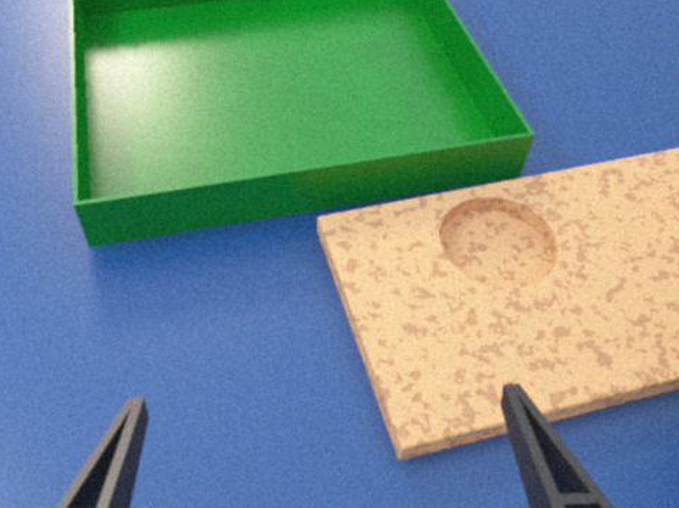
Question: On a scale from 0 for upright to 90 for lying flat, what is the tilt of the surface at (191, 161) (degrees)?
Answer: 90

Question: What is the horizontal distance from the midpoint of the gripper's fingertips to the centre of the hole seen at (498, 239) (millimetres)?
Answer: 110

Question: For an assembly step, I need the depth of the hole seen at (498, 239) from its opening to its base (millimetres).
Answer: 7

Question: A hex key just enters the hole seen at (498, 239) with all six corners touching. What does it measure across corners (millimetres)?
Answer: 40

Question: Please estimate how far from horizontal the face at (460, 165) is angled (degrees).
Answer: 90

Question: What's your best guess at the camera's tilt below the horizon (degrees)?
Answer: 52

